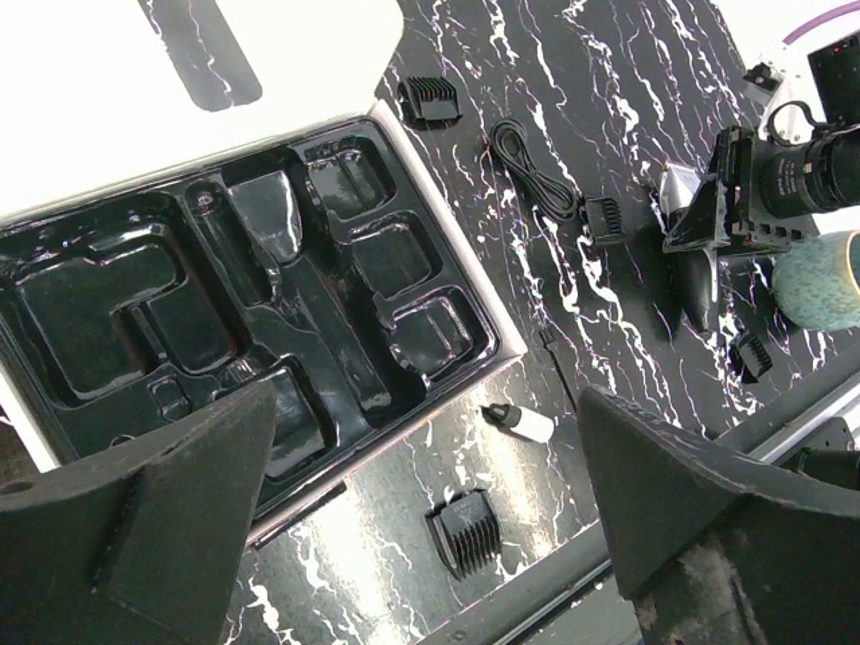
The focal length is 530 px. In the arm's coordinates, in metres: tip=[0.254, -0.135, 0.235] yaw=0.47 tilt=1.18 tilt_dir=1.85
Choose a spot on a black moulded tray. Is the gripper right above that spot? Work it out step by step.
Black moulded tray: at (491, 352)
Going straight down, the gripper lands at: (302, 434)
Error right in the picture ≈ 0.122 m
Error up in the picture ≈ 0.060 m
Picture right, in the arm's axes = (cos(yaw), sin(yaw)) = (cos(0.47), sin(0.47)) = (0.892, 0.453)
Picture up, in the arm's axes = (-sin(yaw), cos(yaw)) = (-0.453, 0.892)
Move = error right × picture right + error up × picture up = 0.122 × (0.892, 0.453) + 0.060 × (-0.453, 0.892) = (0.082, 0.109) m
New position = tip + move = (0.254, -0.135) + (0.082, 0.109) = (0.336, -0.026) m
Length of the move = √(0.082² + 0.109²) = 0.136 m
Lined up (within 0.02 m)? 0.136 ≥ 0.02, so no
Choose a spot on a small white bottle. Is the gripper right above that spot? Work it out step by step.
Small white bottle: at (518, 421)
Going straight down, the gripper lands at: (302, 434)
Error right in the picture ≈ 0.170 m
Error up in the picture ≈ 0.019 m
Picture right, in the arm's axes = (cos(yaw), sin(yaw)) = (cos(0.47), sin(0.47)) = (0.892, 0.453)
Picture up, in the arm's axes = (-sin(yaw), cos(yaw)) = (-0.453, 0.892)
Move = error right × picture right + error up × picture up = 0.170 × (0.892, 0.453) + 0.019 × (-0.453, 0.892) = (0.143, 0.094) m
New position = tip + move = (0.254, -0.135) + (0.143, 0.094) = (0.397, -0.041) m
Length of the move = √(0.143² + 0.094²) = 0.171 m
Lined up (within 0.02 m)? 0.171 ≥ 0.02, so no
